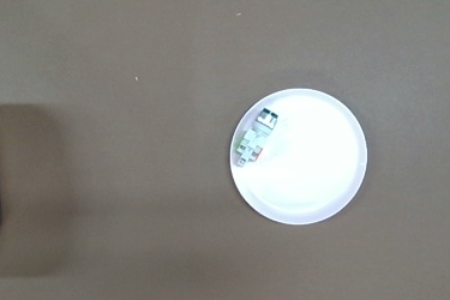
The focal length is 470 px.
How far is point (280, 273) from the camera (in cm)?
66.5
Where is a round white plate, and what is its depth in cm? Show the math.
Position in the image: (306, 174)
Opposite edges: (231, 156), (366, 156)
Apparent size = 366 − 231 = 135 px
Actual size ≈ 18.4 cm
Depth = focal length × actual size ÷ apparent size = 470 × 18.4 ÷ 135 = 64.1 cm
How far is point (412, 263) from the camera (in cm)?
64.6
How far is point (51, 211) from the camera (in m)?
0.689
